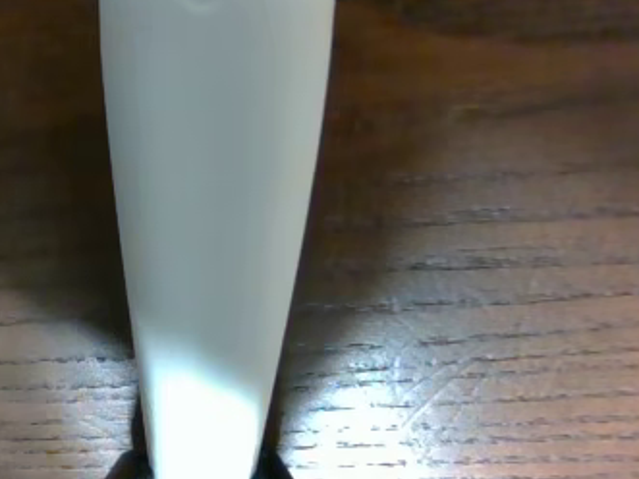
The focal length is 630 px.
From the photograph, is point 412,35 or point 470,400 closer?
point 412,35

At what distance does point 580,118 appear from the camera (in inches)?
2.80

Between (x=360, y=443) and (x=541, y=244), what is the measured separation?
37 millimetres

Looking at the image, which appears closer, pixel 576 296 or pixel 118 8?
pixel 118 8

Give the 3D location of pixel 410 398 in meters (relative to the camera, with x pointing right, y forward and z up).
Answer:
(0.012, 0.088, -0.022)

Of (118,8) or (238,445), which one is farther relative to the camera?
(238,445)

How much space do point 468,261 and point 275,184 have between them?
2.6cm

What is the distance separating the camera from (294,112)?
6.6 cm

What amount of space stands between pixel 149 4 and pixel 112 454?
66mm

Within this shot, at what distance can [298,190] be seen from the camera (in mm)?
70

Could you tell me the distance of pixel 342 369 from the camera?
86 millimetres

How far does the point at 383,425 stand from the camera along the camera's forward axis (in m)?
0.090

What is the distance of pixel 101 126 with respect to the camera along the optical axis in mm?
67

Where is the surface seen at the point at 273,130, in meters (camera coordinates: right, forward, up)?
(-0.005, 0.066, 0.011)

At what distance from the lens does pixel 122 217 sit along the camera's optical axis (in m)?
0.071

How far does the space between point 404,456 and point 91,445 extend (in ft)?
0.154

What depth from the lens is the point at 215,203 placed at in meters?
0.069

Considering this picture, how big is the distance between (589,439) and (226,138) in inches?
2.59

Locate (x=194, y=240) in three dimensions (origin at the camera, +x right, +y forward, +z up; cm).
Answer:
(-1.5, 7.2, 0.0)

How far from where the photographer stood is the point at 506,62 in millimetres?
68

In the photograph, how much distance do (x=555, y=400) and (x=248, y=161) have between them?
2.10 inches
